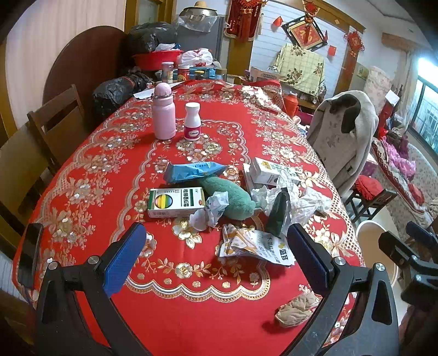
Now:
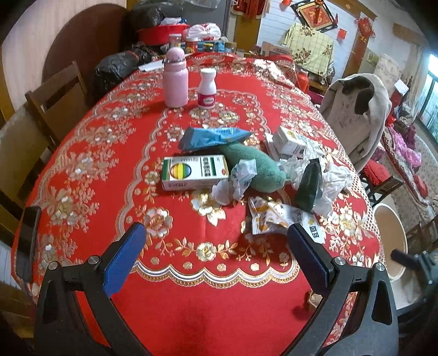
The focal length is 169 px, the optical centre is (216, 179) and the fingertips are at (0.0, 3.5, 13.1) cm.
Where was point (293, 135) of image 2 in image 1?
[268, 166]
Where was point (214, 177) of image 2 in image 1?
[192, 207]
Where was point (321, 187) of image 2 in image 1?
[291, 214]
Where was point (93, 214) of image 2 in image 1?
[90, 234]
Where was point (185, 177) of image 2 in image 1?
[167, 206]
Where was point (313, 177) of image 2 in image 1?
[280, 206]
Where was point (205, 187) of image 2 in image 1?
[185, 215]
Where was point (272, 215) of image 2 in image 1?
[238, 241]
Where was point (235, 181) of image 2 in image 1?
[208, 211]
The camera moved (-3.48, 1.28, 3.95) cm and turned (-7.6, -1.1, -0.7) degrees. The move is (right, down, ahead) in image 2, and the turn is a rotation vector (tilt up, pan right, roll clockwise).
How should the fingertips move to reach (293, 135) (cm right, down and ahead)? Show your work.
Match in image 1: (268, 166)
Lens distortion: too large to triangulate
Depth ≈ 29.8 cm
Right of the camera ≈ 15.1 cm
Down from the camera ≈ -8.4 cm
From the fingertips = (right, down, depth) − fingertips = (15.1, -8.4, 29.8) − (0.0, 3.5, 13.1) = (15.1, -11.9, 16.7) cm
Between the fingers? no
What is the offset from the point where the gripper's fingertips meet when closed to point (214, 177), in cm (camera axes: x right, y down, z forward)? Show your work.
Match in image 1: (192, 207)
Lens distortion: small
Without the rotation = (192, 207) rotated by (7.6, 1.1, 0.7) degrees = (195, 184)
Disparity in x = 195 − 214 = -19 px
Pixels from centre = 195 − 216 = -21 px
Depth = (focal length × move right − pixels from centre × move ahead) ÷ disparity = (169 × (-3.48) − (-21) × 3.95) ÷ (-19) = (-588.12 − (-82.95)) ÷ (-19) = -505.17 ÷ (-19) = 26.6 cm
Right of the camera = (x − centre x) × depth ÷ focal length = (214 − 216) × 26.6 ÷ 169 = -0.3 cm
Down from the camera = (y − centre y) × depth ÷ focal length = (177 − 179) × 26.6 ÷ 169 = -0.3 cm
From the fingertips = (right, down, depth) − fingertips = (-0.3, -0.3, 26.6) − (0.0, 3.5, 13.1) = (-0.3, -3.8, 13.5) cm
Between the fingers? no
